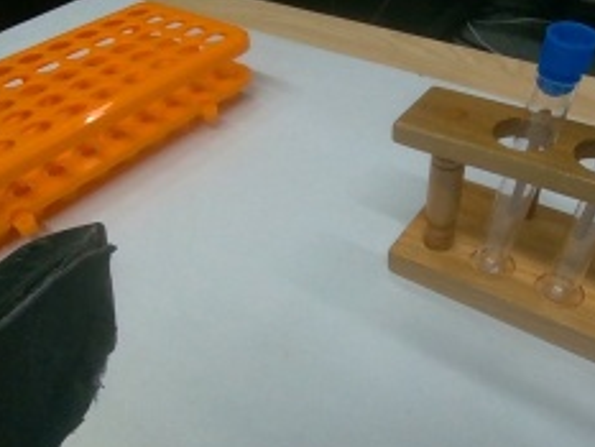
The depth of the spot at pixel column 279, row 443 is 0.213 meters.
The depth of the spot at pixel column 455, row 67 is 0.457 meters.
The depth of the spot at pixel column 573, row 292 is 0.226 meters.
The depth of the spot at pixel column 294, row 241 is 0.293 meters.
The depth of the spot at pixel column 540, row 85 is 0.182 meters.
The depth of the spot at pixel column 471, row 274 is 0.245 meters.
